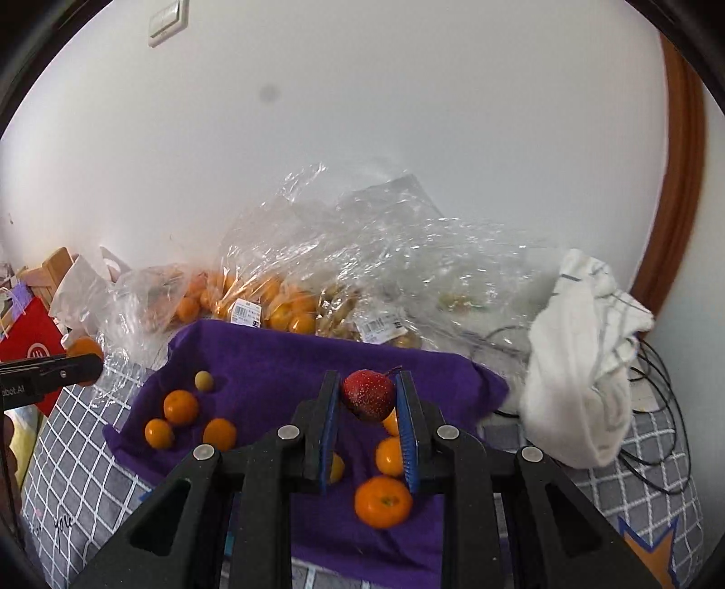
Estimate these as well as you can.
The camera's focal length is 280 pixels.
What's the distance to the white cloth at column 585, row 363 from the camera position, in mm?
188
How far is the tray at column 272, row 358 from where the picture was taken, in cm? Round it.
30
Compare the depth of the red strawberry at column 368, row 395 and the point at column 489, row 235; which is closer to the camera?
red strawberry at column 368, row 395
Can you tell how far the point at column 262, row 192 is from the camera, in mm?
359
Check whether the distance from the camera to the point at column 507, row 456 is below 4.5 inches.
yes
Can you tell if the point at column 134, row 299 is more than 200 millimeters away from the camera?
yes
